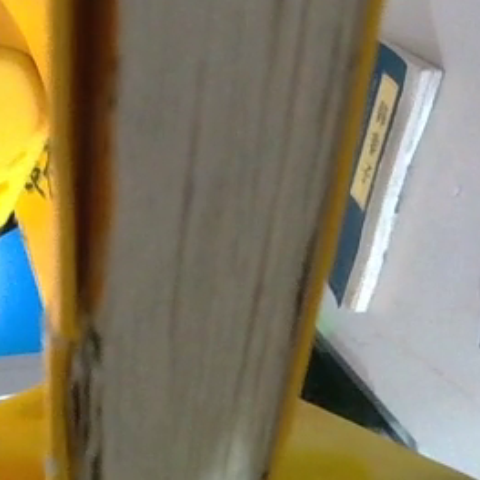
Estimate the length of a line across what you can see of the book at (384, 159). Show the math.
Physical span ≈ 19.1 cm
Edges: (343, 314), (412, 55)
Span in the image = sqrt((412 - 343)^2 + (314 - 55)^2) = 268 px
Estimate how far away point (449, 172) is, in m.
0.437
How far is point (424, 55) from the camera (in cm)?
46.4
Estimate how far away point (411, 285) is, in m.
0.468
